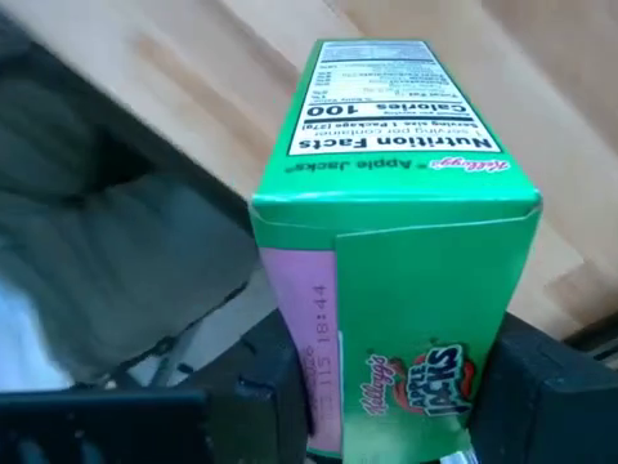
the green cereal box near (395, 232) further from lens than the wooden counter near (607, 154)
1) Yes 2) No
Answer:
2)
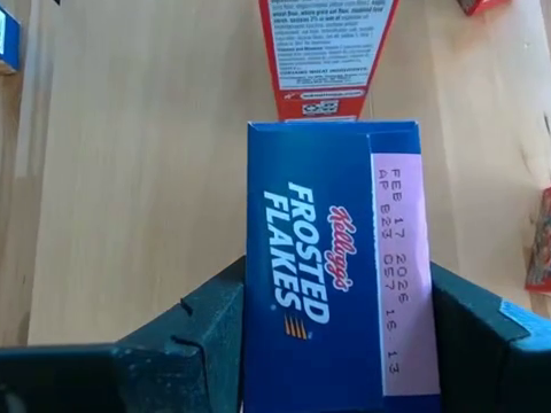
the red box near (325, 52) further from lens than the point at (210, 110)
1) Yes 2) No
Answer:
2)
